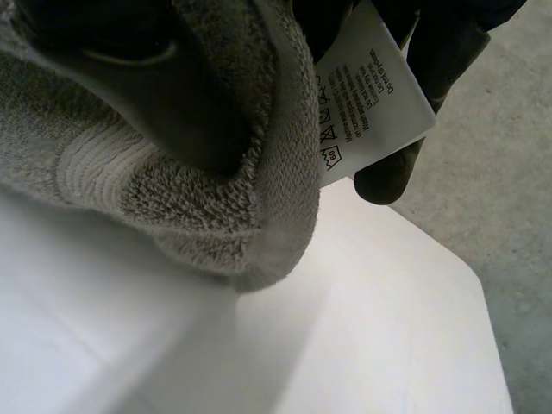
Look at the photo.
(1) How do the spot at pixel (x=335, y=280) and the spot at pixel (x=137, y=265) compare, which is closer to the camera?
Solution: spot at pixel (x=137, y=265)
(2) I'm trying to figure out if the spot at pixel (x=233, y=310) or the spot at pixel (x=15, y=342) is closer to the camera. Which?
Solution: spot at pixel (x=15, y=342)
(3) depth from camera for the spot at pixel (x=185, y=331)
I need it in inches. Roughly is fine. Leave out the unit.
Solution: 9
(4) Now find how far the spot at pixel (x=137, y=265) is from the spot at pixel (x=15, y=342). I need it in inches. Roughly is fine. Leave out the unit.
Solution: 4
